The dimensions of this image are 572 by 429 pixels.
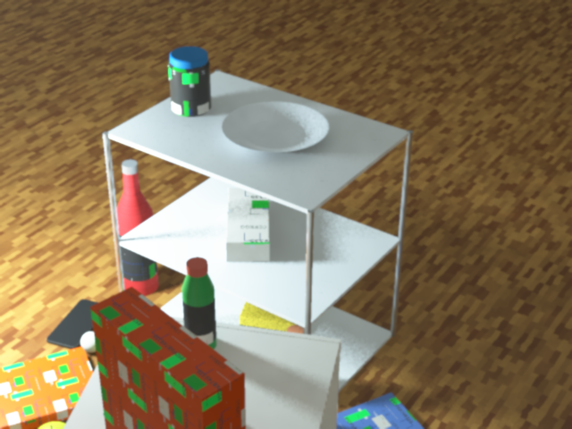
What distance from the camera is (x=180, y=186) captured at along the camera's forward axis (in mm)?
2481

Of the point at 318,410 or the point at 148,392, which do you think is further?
the point at 318,410

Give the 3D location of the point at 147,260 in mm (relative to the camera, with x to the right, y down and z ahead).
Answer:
(-284, 95, 2069)

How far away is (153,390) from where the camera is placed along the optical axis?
1.039 m

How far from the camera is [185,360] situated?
100.8 centimetres

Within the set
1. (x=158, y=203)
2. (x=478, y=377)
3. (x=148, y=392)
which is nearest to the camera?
(x=148, y=392)

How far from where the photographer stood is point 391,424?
1784 millimetres

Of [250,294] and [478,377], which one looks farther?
[478,377]

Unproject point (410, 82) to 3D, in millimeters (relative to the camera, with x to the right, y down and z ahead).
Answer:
(369, -390, 2980)

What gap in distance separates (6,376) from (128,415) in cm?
83.2

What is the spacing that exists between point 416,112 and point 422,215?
53.2cm

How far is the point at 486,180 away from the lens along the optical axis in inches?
99.04

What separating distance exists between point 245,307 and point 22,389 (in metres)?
0.460

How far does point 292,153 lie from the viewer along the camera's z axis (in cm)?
169.3

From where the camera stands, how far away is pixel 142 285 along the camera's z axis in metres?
2.095

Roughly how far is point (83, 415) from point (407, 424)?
2.224 feet

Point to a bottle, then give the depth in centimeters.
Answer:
(199, 301), 136.8 centimeters

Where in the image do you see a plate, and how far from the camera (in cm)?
(275, 126), 176.4 cm

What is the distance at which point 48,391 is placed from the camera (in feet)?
6.016
